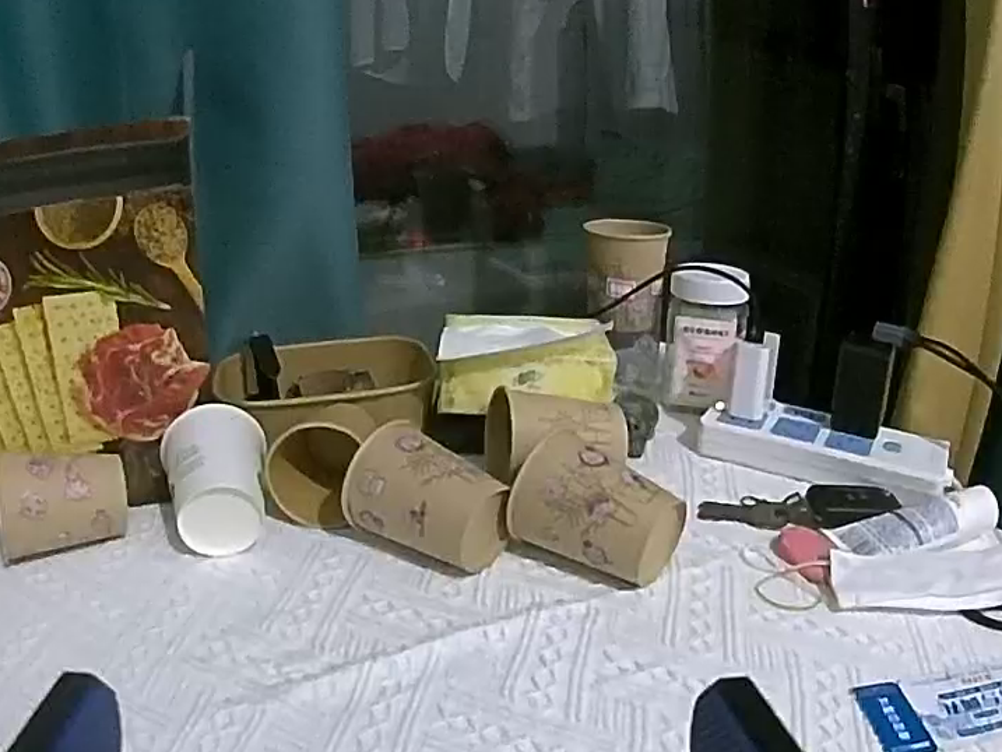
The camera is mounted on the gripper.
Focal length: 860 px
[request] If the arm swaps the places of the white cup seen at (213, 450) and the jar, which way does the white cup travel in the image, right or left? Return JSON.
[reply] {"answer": "right"}
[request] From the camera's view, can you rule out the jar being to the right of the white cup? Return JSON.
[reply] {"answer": "no"}
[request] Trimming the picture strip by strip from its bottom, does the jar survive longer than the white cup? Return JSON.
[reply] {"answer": "yes"}
